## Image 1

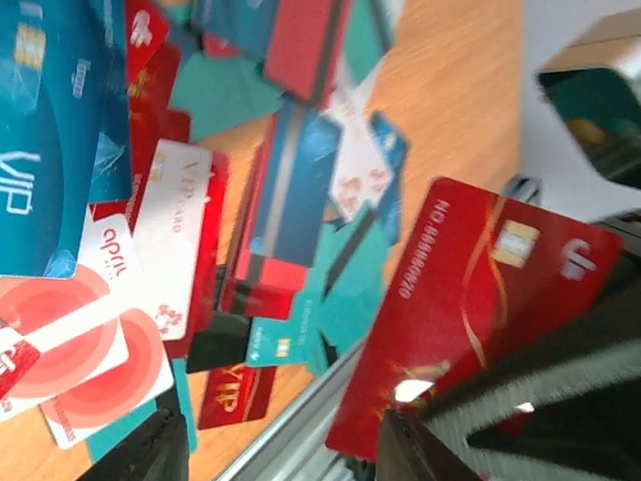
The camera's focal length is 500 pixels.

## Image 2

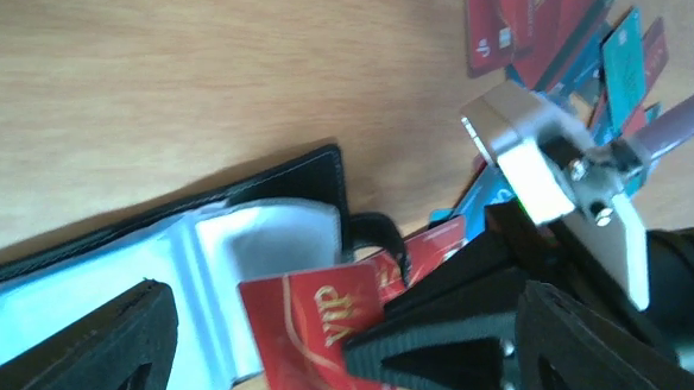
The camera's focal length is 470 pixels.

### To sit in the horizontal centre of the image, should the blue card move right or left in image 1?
right

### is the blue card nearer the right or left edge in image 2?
right

